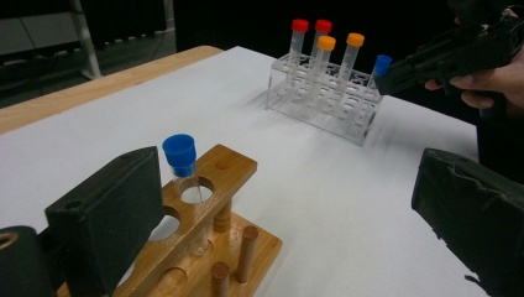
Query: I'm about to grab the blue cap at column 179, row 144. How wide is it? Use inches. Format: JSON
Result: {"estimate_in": 0.6}
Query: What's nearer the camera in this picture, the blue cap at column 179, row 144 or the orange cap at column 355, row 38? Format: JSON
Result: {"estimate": "blue cap"}
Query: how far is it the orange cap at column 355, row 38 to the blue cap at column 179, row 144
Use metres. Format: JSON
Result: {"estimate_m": 0.312}
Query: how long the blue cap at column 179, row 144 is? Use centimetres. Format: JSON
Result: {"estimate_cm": 2.1}
